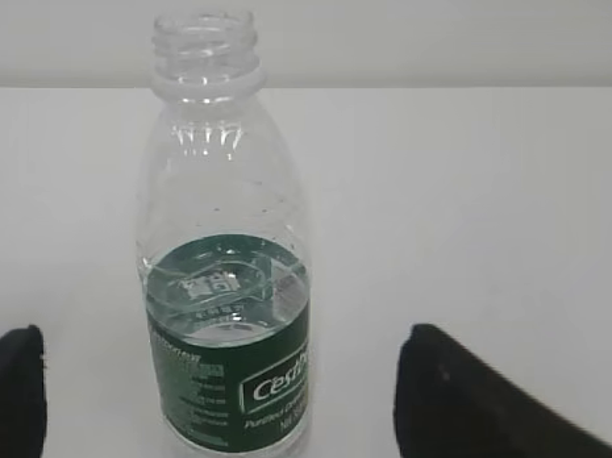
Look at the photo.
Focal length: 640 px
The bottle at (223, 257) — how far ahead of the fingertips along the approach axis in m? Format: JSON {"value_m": 0.079}
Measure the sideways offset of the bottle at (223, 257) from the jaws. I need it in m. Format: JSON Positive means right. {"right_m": 0.004}
